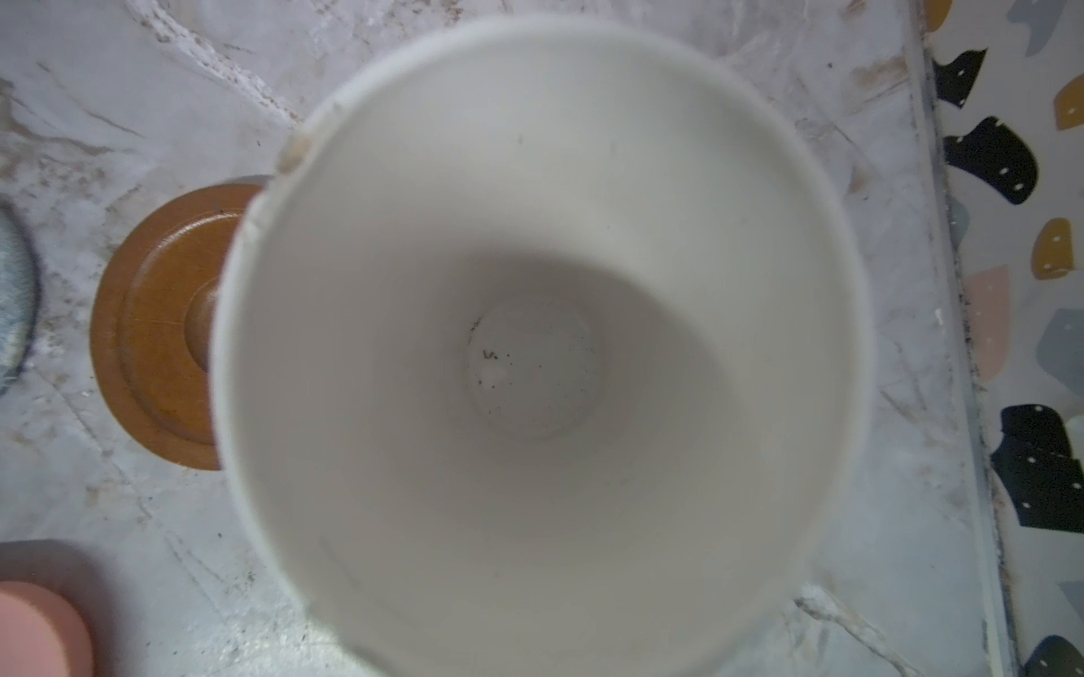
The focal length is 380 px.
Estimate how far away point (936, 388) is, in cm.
16.6
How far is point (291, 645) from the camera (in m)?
0.153
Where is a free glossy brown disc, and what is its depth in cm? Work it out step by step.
Pixel: (152, 316)
Edge pixels: (147, 447), (184, 194)
Apparent size = sqrt((184 - 147)**2 + (447 - 194)**2) = 256 px
Actual size ~ 9.7 cm
Distance = focal length * actual size / apparent size = 380 * 9.7 / 256 = 14.4 cm
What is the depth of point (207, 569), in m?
0.156
